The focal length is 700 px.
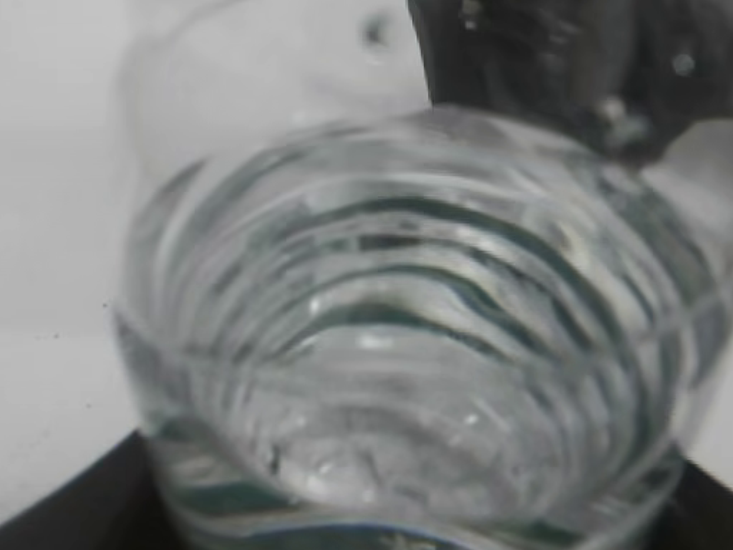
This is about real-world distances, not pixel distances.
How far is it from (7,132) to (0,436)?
13.0cm

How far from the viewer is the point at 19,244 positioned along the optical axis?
0.200 meters

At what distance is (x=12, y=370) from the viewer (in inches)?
6.52

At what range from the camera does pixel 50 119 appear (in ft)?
0.820

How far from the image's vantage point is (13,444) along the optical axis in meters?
0.151

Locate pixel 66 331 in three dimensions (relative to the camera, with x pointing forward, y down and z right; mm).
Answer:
(176, 14, -74)

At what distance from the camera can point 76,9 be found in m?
0.310

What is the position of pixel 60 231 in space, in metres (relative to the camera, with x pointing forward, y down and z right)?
(0.206, -0.013, -0.088)

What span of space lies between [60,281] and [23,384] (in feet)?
0.120

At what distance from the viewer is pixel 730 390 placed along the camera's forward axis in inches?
7.38

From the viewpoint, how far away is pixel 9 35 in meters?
0.290

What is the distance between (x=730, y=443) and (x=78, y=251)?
0.587 ft

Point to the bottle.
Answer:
[421, 348]

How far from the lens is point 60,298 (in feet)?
0.608
